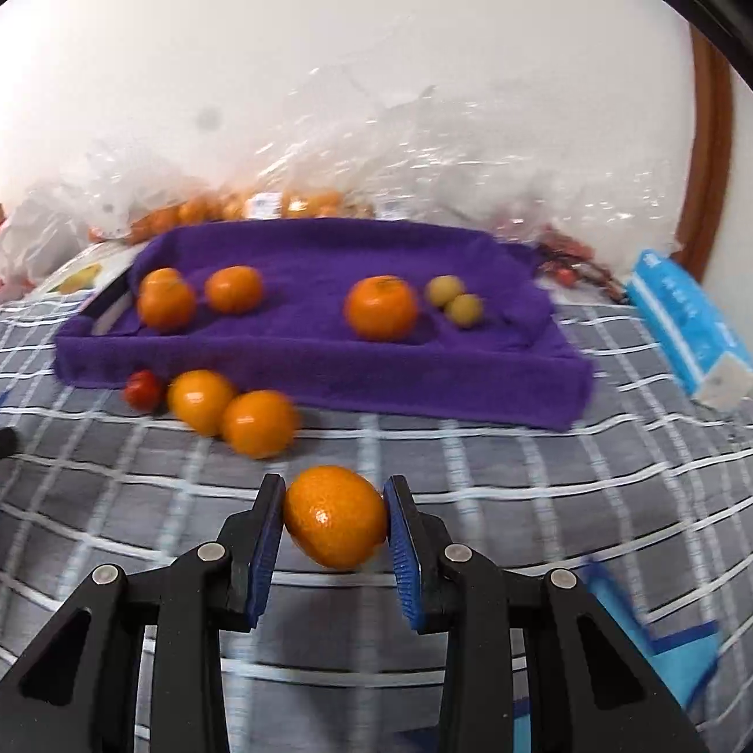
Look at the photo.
In this image, is the orange mandarin narrower than 2 cm?
=> No
Find the depth of the grey blanket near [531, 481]. Answer in cm. A rough figure will do. Number only.
=> 15
How far is the purple towel near [317, 342] to the grey blanket (cm)? A rough figure will do. Number only.
=> 13
